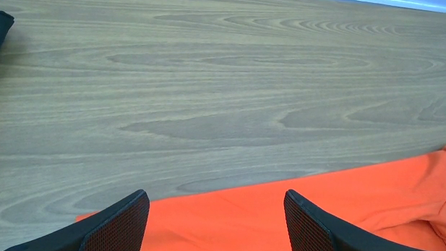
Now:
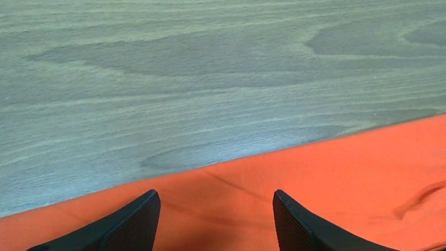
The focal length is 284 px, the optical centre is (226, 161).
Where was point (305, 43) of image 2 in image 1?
[278, 121]
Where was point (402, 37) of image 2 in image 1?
[346, 116]
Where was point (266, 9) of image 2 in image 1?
[253, 102]
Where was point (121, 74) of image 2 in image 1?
[168, 137]
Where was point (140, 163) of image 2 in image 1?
[176, 188]
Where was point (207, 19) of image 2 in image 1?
[217, 108]
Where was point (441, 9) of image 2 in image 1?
[373, 99]
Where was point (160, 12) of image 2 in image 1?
[190, 104]
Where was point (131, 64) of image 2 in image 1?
[174, 132]
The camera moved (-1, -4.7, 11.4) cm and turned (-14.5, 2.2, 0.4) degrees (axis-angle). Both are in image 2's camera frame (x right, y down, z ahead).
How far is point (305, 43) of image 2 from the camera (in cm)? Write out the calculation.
Same point in image 1: (278, 121)
Lens distortion: small
Without the rotation = (278, 121) rotated by (14.5, -2.2, -0.4) degrees = (269, 43)
Disparity in x = 269 − 305 = -36 px
Pixels from centre = 269 − 226 = 43 px
Depth = (focal length × move right − pixels from centre × move ahead) ÷ disparity = (284 × (-1) − 43 × 11.4) ÷ (-36) = (-284 − 490.2) ÷ (-36) = -774.2 ÷ (-36) = 21.5 cm
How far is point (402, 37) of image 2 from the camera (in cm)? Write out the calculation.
Same point in image 1: (346, 116)
Lens distortion: small
Without the rotation = (346, 116) rotated by (14.5, -2.2, -0.4) degrees = (341, 38)
Disparity in x = 341 − 402 = -61 px
Pixels from centre = 341 − 226 = 115 px
Depth = (focal length × move right − pixels from centre × move ahead) ÷ disparity = (284 × (-1) − 115 × 11.4) ÷ (-61) = (-284 − 1311) ÷ (-61) = -1595 ÷ (-61) = 26.1 cm
